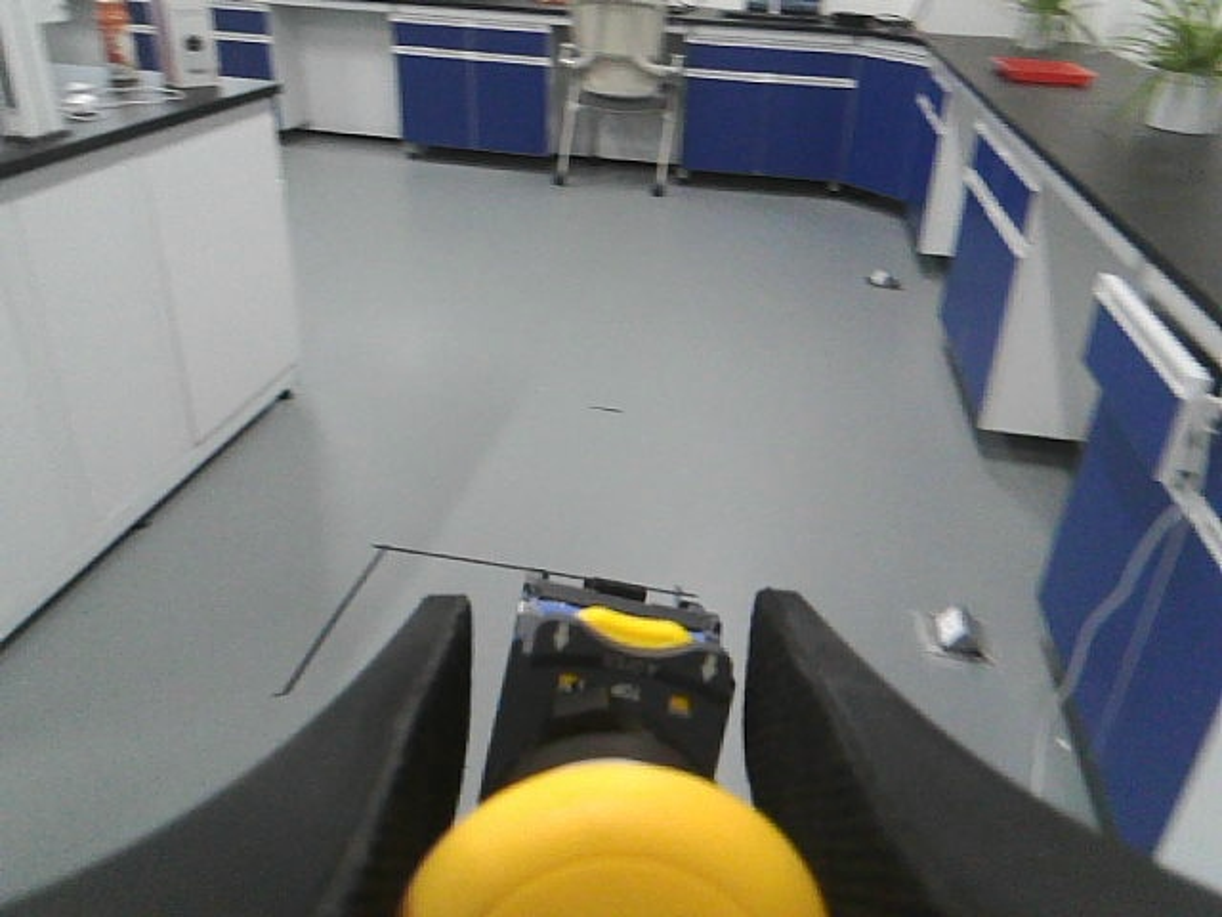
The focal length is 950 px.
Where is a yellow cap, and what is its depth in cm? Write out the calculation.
Pixel: (592, 839)
Opposite edges: (443, 838), (785, 838)
Size in pixels = 785 - 443 = 342 px
Actual size ~ 2.5 cm
Distance = focal length * actual size / size in pixels = 950 * 2.5 / 342 = 6.9 cm
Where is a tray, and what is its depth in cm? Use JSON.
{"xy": [1041, 71], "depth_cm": 273.5}
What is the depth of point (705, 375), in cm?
270.1
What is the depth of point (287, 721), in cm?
147.0
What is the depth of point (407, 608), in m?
1.726
